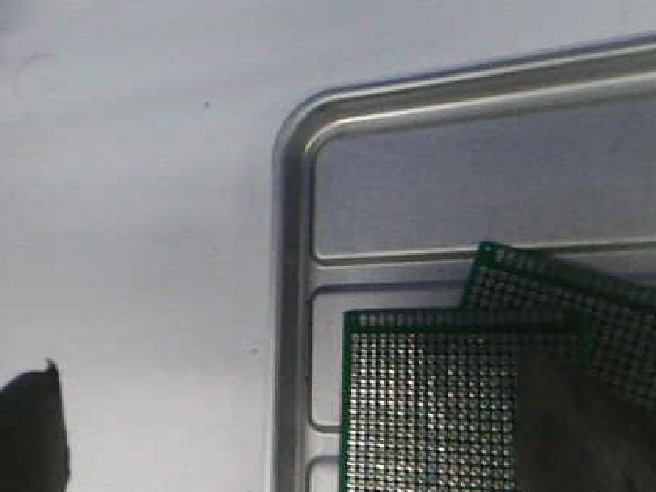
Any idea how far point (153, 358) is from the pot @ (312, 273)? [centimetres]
I can't see the pot here.
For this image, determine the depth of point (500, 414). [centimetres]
19.0 centimeters
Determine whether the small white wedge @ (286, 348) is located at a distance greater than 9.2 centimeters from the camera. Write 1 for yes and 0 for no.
No small white wedge in view, so I can't say.
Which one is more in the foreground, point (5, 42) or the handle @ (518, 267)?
The camera can't see the handle from here.
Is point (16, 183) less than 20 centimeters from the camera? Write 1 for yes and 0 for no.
0
